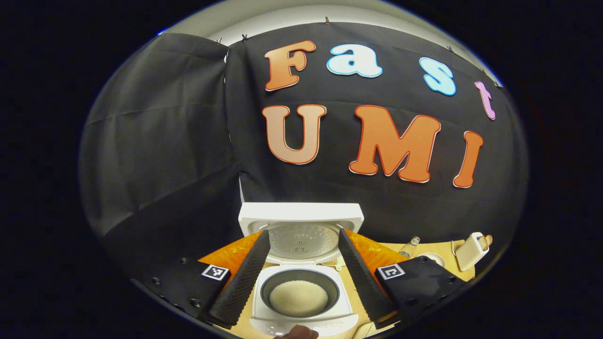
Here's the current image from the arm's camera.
**I'm trying to tell which is farther from the camera, the point at x=380, y=177 or the point at x=345, y=193. Answer in a sentence.**
That would be the point at x=345, y=193.

**How much farther from the camera is the point at x=393, y=241 than the point at x=328, y=262? Tell me briefly.**
82mm.

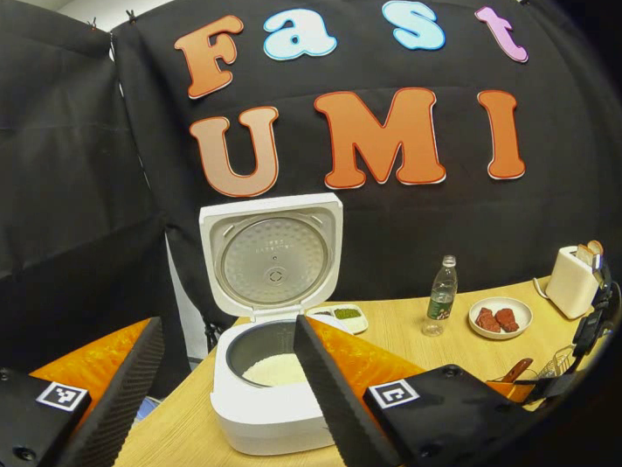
**I'm trying to tell which is farther from the camera, the point at x=279, y=87 or the point at x=3, y=204. Answer in a sentence.**
That would be the point at x=279, y=87.

**How much farther from the camera is the point at x=175, y=307 than the point at x=119, y=137? Tell me briefly.**
299mm.

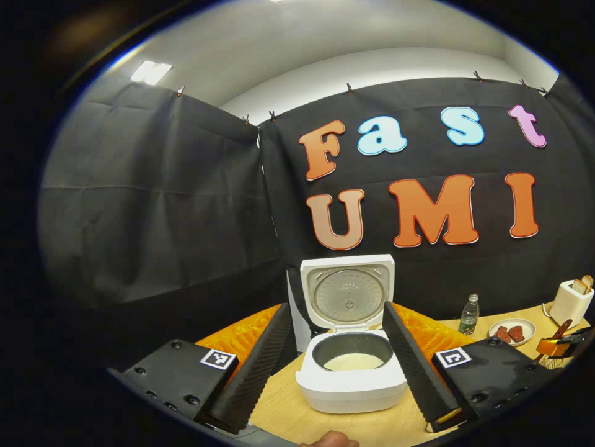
**I'm trying to tell which is farther from the camera, the point at x=427, y=287 or the point at x=250, y=186. Answer in a sentence.**
That would be the point at x=250, y=186.

**How much farther from the camera is the point at x=327, y=227 than the point at x=416, y=358? Tell me briefly.**
919mm.

